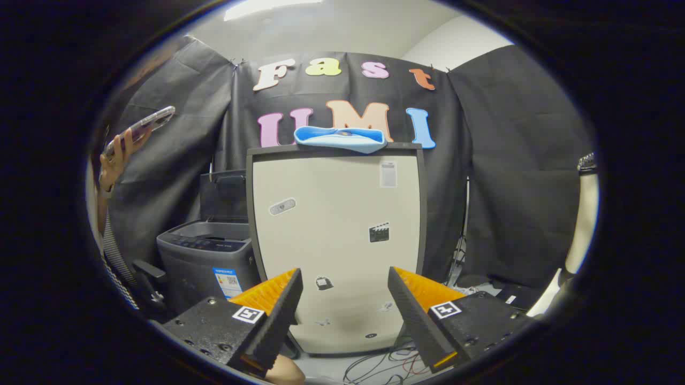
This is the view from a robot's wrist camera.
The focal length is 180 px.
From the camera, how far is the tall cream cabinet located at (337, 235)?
12.6 in.
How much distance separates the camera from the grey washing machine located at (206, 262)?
10.5 in.
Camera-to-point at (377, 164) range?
12.8 in.
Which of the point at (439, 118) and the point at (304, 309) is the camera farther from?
The point at (439, 118).
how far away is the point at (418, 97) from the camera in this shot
31.6 in.
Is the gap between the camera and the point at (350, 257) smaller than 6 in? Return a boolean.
False
